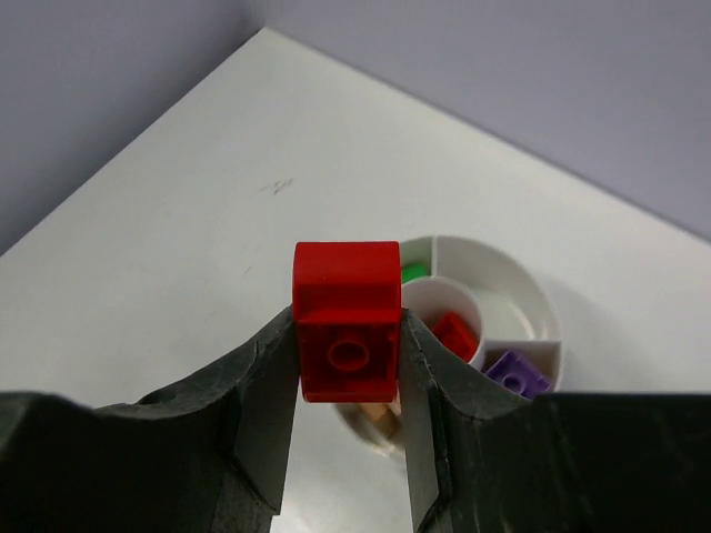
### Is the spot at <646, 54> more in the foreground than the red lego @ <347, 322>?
no

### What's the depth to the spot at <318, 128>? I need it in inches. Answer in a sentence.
The camera is separated from the spot at <318, 128> by 20.0 inches.

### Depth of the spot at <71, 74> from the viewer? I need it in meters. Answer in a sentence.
From where the picture was taken, the spot at <71, 74> is about 0.535 meters away.

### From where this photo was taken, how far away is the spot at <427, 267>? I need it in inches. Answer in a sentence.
The z-distance from the camera to the spot at <427, 267> is 12.6 inches.

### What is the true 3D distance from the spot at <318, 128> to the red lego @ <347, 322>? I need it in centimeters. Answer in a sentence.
A string stretched from the spot at <318, 128> to the red lego @ <347, 322> would measure 42.4 centimeters.

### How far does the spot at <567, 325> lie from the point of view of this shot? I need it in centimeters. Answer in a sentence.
Seen from the camera, the spot at <567, 325> lies at a depth of 34.1 centimeters.

